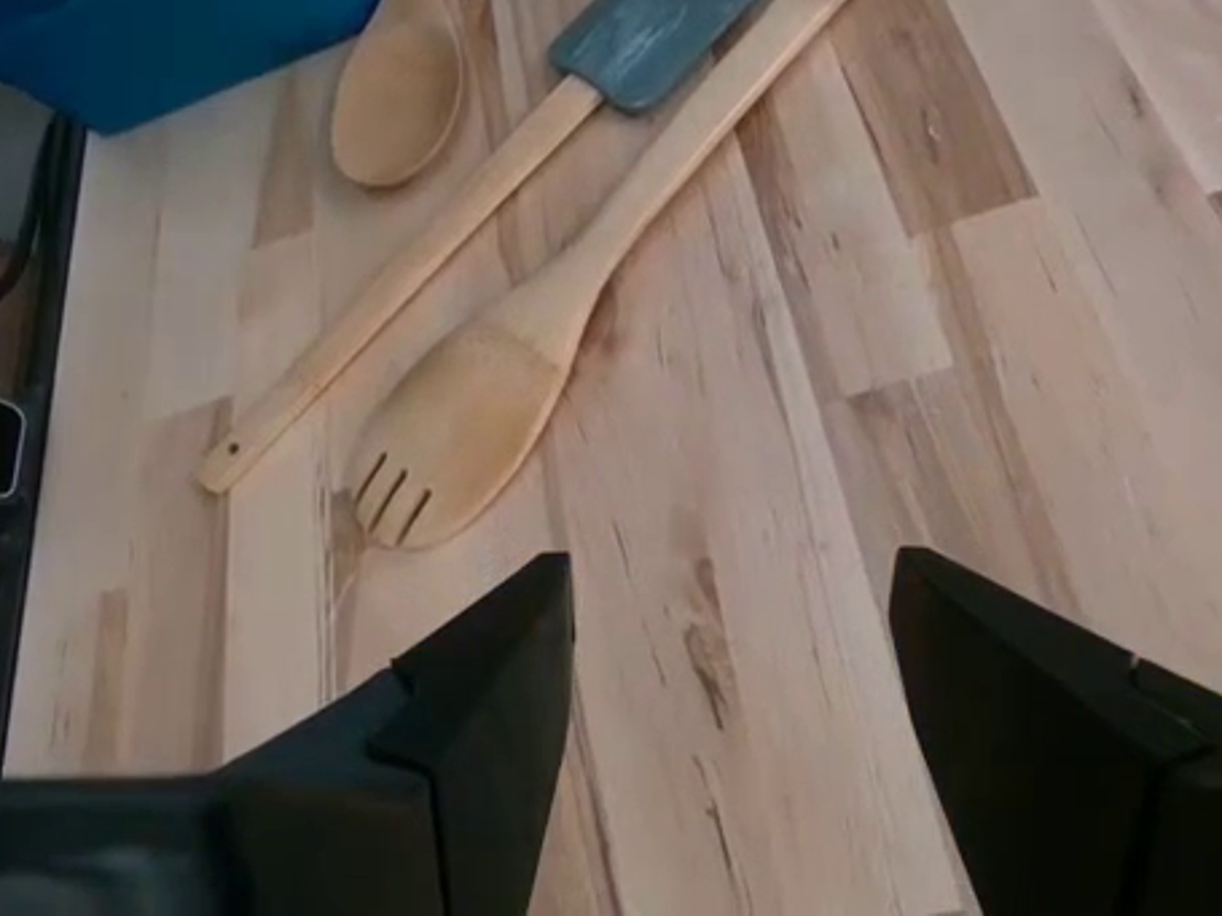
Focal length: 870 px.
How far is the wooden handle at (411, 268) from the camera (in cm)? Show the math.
Actual size ≈ 21.7 cm
Edge pixels: (203, 486), (586, 86)
Size in pixels = √((586 − 203)² + (486 − 86)²) = 554 px
Distance from the camera = focal length × actual size ÷ size in pixels = 870 × 21.7 ÷ 554 = 34.1 cm
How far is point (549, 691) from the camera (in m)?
0.089
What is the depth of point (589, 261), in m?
0.314
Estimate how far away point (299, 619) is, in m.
0.302
